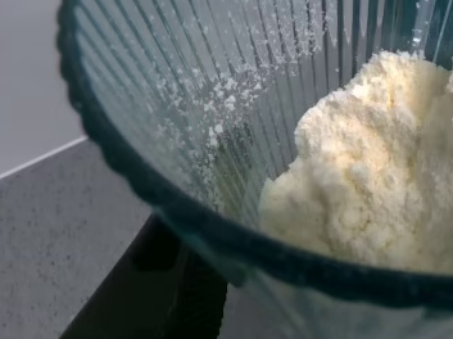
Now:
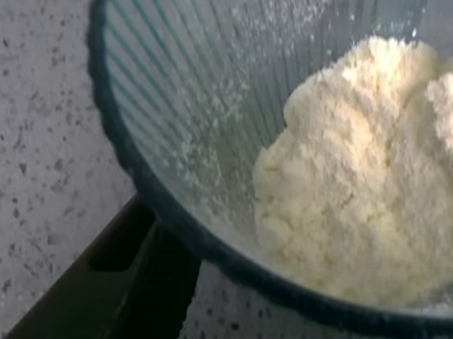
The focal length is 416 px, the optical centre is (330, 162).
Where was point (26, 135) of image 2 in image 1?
[51, 249]
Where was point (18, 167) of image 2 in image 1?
[50, 264]
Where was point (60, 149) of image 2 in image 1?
[68, 250]
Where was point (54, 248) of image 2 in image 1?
[73, 292]
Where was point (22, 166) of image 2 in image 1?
[52, 263]
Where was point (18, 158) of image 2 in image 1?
[50, 260]
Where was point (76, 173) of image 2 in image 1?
[77, 258]
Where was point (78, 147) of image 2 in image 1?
[76, 246]
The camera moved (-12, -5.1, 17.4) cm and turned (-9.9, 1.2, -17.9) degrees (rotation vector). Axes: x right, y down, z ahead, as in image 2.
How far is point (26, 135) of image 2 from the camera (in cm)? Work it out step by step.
Same point in image 1: (51, 249)
Lens distortion: too large to triangulate
Depth: about 16.2 cm
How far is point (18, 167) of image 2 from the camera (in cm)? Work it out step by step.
Same point in image 1: (50, 264)
Lens distortion: small
With the camera's turn undone = (50, 264) rotated by (9.9, -1.2, 17.9) degrees = (33, 100)
Disparity in y = 100 - 167 = -67 px
Pixels from centre = 100 - 162 = -62 px
Depth = (focal length * move down - pixels from centre * move ahead) / disparity = (416 * (-5.1) - (-62) * 17.4) / (-67) = (-2121.6 - (-1078.8)) / (-67) = -1042.8 / (-67) = 15.6 cm
